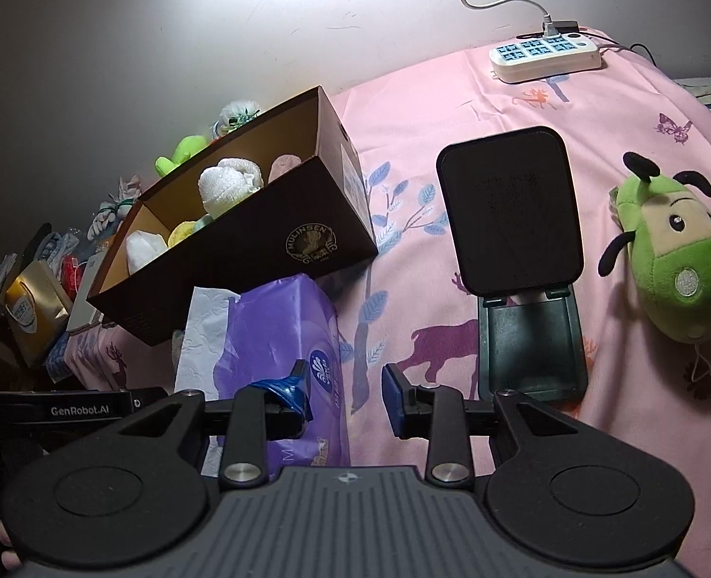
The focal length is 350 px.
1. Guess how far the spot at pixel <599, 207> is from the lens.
Roughly 24.3 cm.
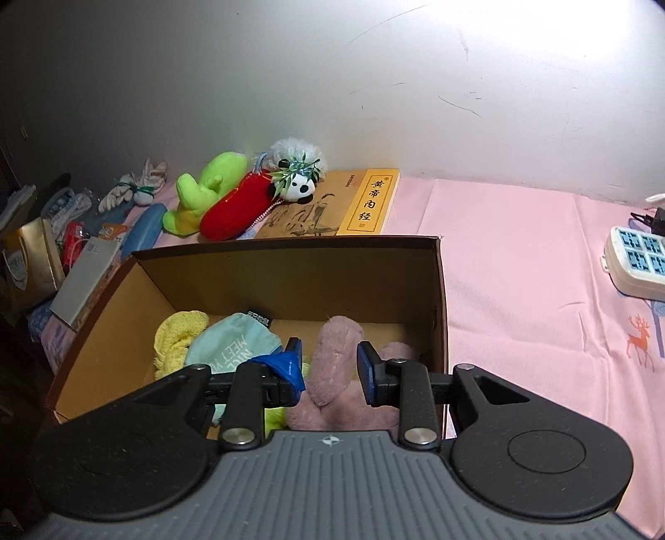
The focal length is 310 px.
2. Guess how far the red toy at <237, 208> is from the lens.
Roughly 46.3 cm.
